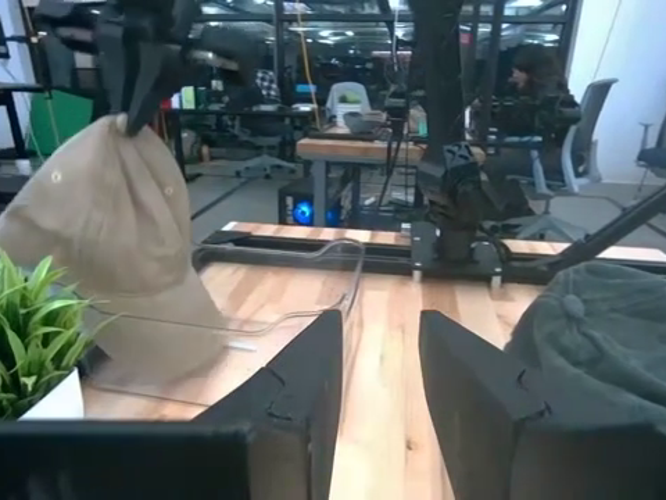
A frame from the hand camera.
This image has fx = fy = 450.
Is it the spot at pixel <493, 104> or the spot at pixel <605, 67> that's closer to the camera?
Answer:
the spot at pixel <493, 104>
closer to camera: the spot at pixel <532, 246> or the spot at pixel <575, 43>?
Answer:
the spot at pixel <532, 246>
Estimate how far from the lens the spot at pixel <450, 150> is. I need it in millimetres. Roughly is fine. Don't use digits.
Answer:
five hundred sixty-five millimetres
